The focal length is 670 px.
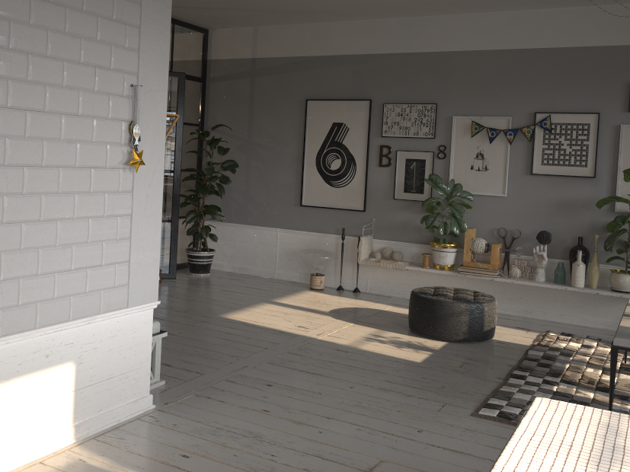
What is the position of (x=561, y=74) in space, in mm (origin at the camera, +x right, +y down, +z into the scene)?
(2358, -1549, 6419)

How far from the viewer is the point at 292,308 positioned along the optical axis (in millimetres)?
6476

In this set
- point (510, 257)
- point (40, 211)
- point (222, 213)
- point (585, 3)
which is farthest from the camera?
point (222, 213)

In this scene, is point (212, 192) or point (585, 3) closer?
point (585, 3)

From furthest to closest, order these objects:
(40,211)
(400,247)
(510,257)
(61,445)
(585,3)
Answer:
1. (400,247)
2. (510,257)
3. (585,3)
4. (61,445)
5. (40,211)

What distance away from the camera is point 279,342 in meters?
5.27

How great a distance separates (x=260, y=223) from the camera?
8113 millimetres

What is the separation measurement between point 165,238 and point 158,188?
13.1 ft

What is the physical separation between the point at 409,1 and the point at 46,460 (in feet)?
16.7

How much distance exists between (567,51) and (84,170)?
4.99 meters

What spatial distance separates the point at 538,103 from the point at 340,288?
2828 millimetres

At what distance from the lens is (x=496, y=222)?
22.4ft

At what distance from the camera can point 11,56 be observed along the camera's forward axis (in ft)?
8.82

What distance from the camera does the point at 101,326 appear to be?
337cm

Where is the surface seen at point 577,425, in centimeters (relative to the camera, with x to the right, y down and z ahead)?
(65, 47, 173)

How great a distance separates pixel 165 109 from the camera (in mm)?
3572

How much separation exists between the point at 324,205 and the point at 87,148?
470 centimetres

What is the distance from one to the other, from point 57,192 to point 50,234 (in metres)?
0.19

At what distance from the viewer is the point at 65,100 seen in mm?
2963

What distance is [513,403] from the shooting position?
415 cm

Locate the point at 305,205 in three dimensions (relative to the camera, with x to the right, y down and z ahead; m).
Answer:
(-0.11, -0.36, 7.78)

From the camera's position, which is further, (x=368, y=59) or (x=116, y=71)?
(x=368, y=59)

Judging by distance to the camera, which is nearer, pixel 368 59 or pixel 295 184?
pixel 368 59
